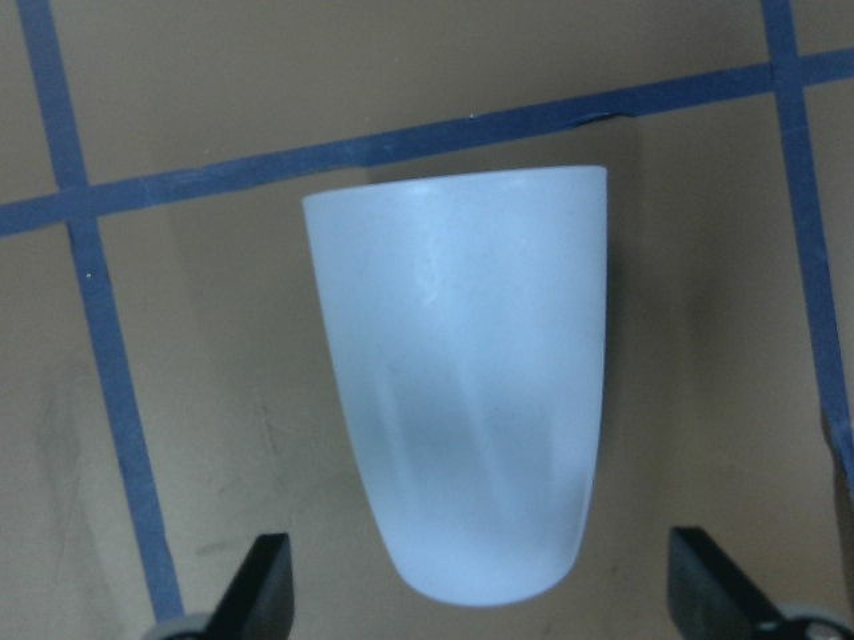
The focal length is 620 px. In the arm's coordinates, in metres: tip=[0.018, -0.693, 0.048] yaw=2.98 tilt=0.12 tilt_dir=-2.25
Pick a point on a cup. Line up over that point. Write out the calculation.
Cup: pixel (461, 283)
Going straight down, the gripper lands at: (475, 545)
Gap right in the image ≈ -0.005 m
Gap up in the image ≈ 0.066 m
Image right, in the arm's axes = (cos(yaw), sin(yaw)) = (cos(2.98), sin(2.98)) = (-0.987, 0.161)
Image up, in the arm's axes = (-sin(yaw), cos(yaw)) = (-0.161, -0.987)
Move = gap right · image right + gap up · image up = -0.005 · (-0.987, 0.161) + 0.066 · (-0.161, -0.987) = (-0.006, -0.066) m
New position = tip + move = (0.018, -0.693) + (-0.006, -0.066) = (0.012, -0.759) m
Distance to move = √((-0.006)² + (-0.066)²) = 0.066 m
Lined up to begin with (within 0.02 m)? 0.066 ≥ 0.02, so no
